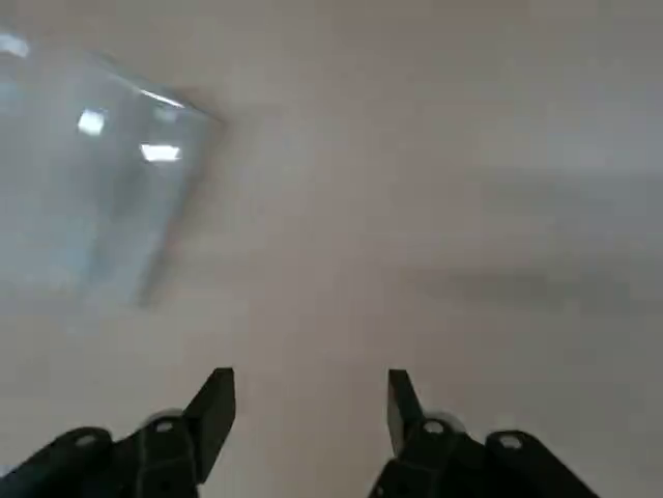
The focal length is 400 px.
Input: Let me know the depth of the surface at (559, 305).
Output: ~37 cm
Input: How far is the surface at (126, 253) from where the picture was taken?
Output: ~43 cm
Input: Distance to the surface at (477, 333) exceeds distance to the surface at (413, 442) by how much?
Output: ~29 cm
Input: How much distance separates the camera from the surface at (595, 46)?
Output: ~32 cm
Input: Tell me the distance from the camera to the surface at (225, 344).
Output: ~43 cm
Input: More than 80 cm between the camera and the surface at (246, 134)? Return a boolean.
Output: false
